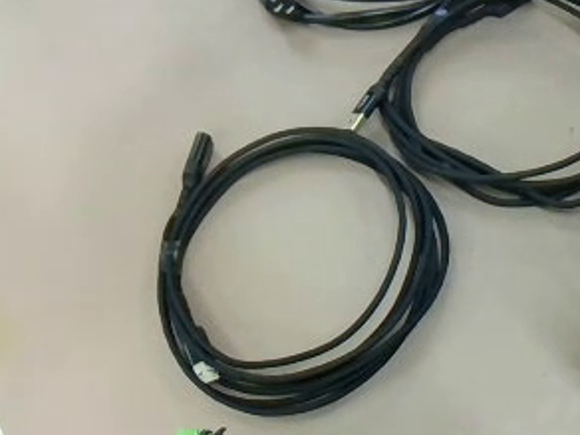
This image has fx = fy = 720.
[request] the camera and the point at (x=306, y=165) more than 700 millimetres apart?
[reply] No.
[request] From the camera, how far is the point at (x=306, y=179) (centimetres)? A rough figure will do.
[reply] About 44 centimetres.
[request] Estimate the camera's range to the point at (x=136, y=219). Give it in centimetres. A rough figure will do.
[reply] About 46 centimetres.
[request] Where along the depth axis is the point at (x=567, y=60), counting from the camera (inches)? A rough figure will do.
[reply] About 17 inches.
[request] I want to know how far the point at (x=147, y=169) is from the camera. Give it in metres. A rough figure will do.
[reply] About 0.47 metres.
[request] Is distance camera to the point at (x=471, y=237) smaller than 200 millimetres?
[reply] No.
